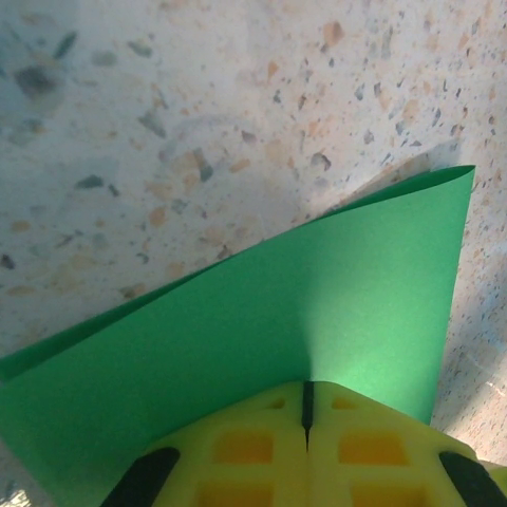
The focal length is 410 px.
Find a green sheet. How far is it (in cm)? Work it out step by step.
Position in the image: (340, 300)
Endpoints: (30, 469), (454, 284)
Apparent span = sqrt((454 - 30)^2 + (469 - 284)^2) = 463 px
True span ≈ 9.9 cm
Depth = focal length * true span / apparent span = 410 * 9.9 / 463 = 8.8 cm
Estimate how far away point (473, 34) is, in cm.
8.2
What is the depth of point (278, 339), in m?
0.08
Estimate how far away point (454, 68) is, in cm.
8.3
